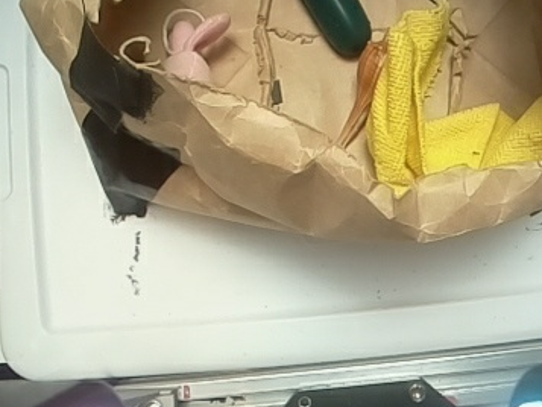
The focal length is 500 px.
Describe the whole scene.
An open, crumpled brown paper bag with black patches on one side rests on a white surface. Inside it are a yellow textured cloth, a dark green rounded object, a pink item and something orange-brown. Metal and black hardware runs along the bottom edge of the view.
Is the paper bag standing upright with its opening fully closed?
No, it is open.
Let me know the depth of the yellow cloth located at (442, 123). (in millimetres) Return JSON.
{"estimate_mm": 286}
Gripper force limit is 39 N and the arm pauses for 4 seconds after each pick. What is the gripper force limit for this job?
The gripper force limit is 39 N.
